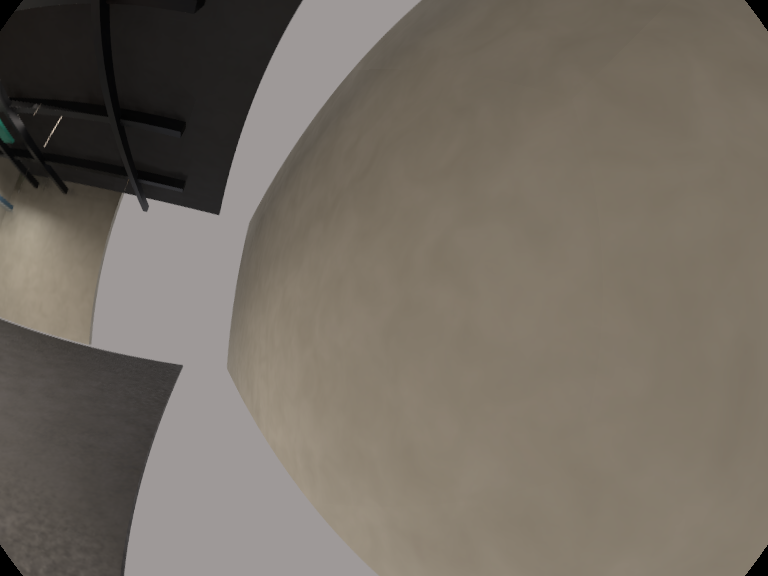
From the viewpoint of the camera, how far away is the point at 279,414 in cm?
229.8

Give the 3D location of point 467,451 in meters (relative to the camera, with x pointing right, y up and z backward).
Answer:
(0.269, -0.526, -0.762)

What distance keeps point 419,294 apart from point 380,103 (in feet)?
5.13

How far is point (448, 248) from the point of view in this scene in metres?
1.01

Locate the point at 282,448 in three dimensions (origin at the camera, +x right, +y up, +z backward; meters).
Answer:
(-0.929, -1.469, -2.140)

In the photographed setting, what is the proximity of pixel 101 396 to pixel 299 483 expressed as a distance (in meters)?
3.03

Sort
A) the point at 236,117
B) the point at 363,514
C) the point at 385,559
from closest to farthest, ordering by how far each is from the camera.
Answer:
the point at 385,559, the point at 363,514, the point at 236,117

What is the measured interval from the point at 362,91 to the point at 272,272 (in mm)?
2360

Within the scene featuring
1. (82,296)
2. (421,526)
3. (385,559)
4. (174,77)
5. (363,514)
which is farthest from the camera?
(82,296)

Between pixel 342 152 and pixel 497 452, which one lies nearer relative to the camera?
pixel 497 452

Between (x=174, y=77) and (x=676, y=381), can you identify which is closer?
(x=676, y=381)

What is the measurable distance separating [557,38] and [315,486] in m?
2.79

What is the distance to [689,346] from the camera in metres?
0.33

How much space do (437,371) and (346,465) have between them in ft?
2.76

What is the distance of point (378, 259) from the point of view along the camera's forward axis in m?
1.38

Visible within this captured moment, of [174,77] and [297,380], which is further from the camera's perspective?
[174,77]

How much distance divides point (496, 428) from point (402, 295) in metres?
0.66

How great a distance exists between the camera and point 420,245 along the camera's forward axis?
1.14 m

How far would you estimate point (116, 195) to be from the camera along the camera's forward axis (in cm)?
497.7

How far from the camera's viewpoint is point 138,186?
14.288ft

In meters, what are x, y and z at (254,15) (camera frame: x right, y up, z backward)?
(-1.365, 2.871, -1.684)

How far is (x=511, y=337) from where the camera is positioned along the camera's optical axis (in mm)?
740

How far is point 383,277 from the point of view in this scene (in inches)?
51.95
